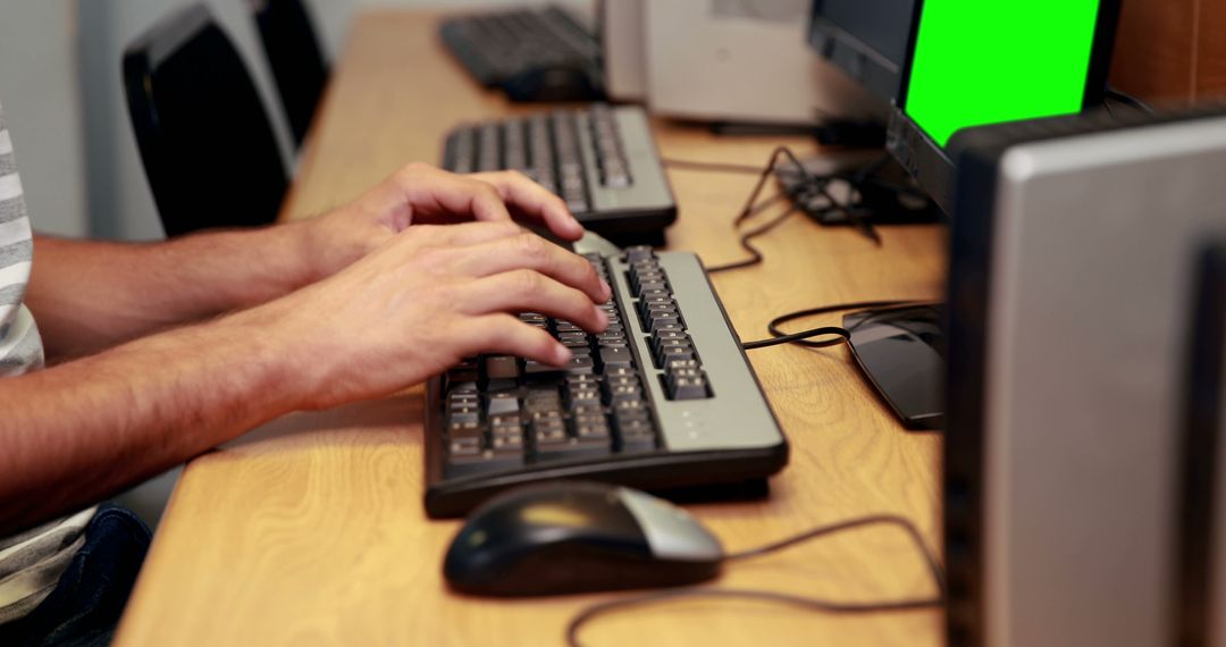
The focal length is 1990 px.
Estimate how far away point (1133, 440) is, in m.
0.752
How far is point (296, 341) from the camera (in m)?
0.982
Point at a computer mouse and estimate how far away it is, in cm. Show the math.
Location: (578, 543)
Edge pixels: (447, 551), (718, 540)
Size in the image = √((718 - 447)² + (551 - 540)²) = 271 px
Actual size ≈ 11.5 cm
Distance from the camera = focal length × actual size / size in the image = 1990 × 11.5 / 271 = 84.4 cm
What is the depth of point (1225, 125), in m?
0.737
